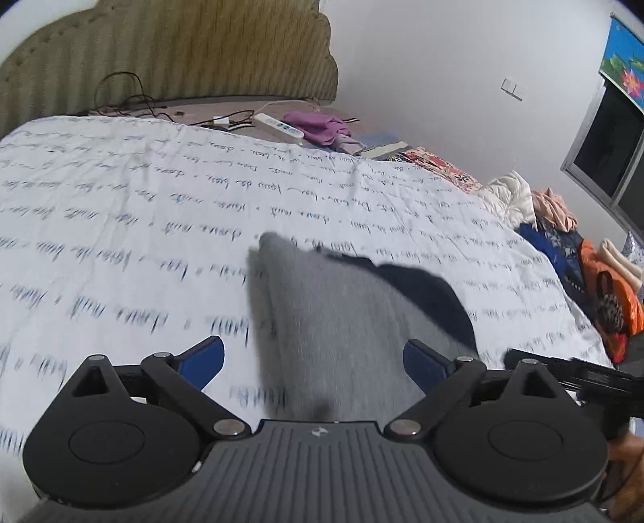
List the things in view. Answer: Bed, headboard, folded gray cloth, clothes pile, power strip, cables, window, light switch, gripper
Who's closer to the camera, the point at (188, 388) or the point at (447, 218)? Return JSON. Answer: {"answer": "point at (188, 388)"}
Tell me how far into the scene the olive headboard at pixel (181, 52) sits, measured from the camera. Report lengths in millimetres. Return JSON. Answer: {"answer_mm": 732}
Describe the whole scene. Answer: A bed with a white sheet printed with dark writing fills most of the view, and a gray and dark folded cloth lies on it in front of a black gripper. Behind the bed are an olive headboard, cables and a white power strip. On the right, a pile of colorful clothes sits near a window in a pale wall.
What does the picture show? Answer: A black gripper is in front of a gray and dark folded cloth on a bed with a white, script-printed sheet.
